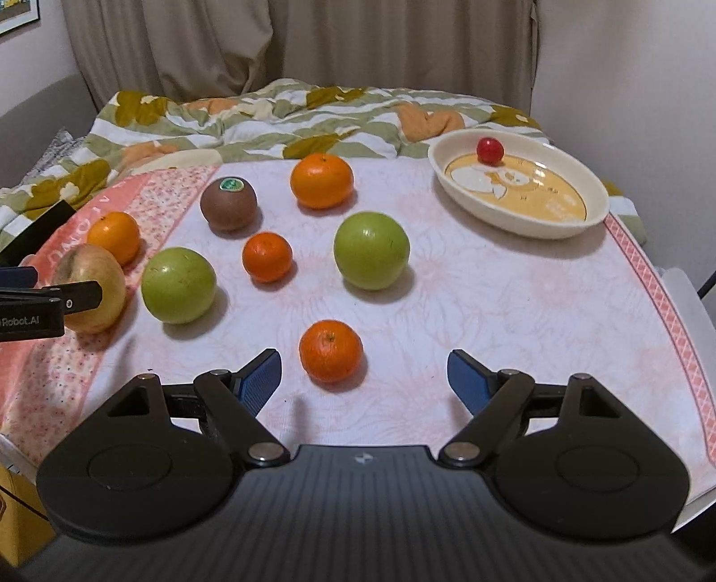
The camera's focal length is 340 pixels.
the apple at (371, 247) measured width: 5.0cm
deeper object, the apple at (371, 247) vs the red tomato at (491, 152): the red tomato
